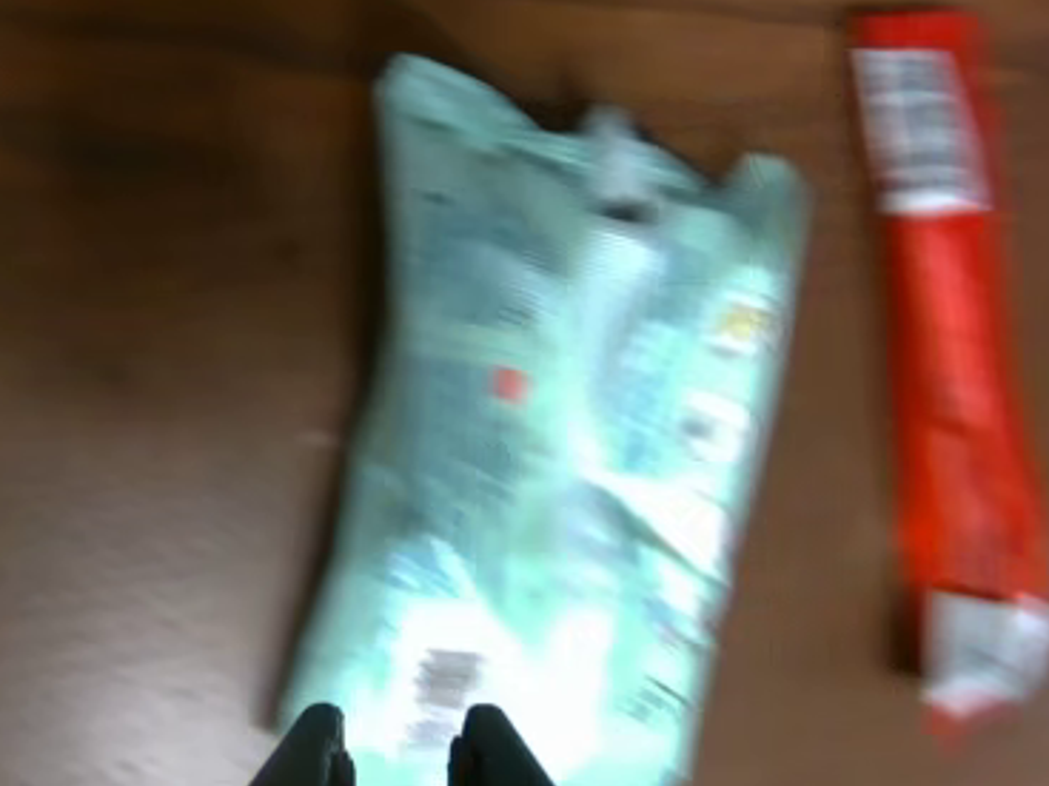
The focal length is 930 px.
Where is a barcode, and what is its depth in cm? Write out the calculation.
Position in the image: (919, 132)
Edge pixels: (907, 50), (934, 216)
Size in the image = √((934 − 907)² + (216 − 50)²) = 168 px
Physical size ≈ 3.4 cm
Depth = focal length × physical size ÷ size in the image = 930 × 3.4 ÷ 168 = 18.8 cm
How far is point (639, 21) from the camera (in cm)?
17.7
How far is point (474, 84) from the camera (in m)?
0.17
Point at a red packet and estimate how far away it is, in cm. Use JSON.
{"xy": [970, 496], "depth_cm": 19.2}
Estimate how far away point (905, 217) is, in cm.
18.8
